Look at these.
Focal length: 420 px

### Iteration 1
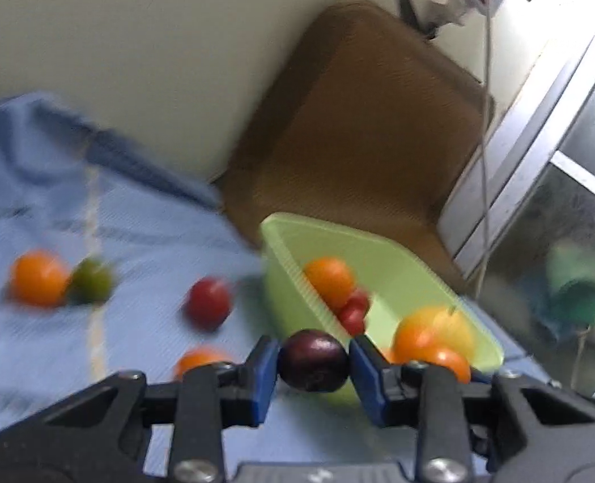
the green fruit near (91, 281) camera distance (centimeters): 22
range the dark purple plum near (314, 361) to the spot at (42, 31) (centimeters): 35
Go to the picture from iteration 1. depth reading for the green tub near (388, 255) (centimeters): 40
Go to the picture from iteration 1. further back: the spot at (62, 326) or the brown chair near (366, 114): brown chair near (366, 114)

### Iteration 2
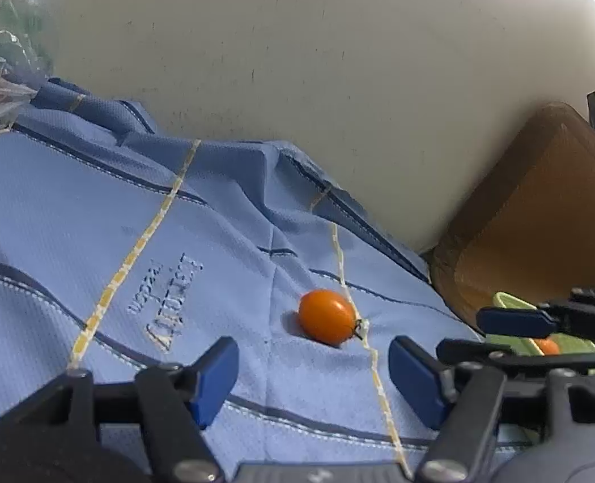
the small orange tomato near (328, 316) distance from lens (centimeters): 24
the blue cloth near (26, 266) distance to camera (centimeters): 16
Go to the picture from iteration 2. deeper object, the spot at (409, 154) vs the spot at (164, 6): spot at (409, 154)
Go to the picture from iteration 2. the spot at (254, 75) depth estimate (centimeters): 37
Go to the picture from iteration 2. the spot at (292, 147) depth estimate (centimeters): 39
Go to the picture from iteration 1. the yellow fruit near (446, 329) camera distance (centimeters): 28
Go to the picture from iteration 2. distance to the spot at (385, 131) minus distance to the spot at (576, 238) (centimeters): -8
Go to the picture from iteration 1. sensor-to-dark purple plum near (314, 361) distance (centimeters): 14
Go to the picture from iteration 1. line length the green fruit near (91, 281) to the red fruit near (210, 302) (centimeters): 7
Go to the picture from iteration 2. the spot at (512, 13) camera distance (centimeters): 36
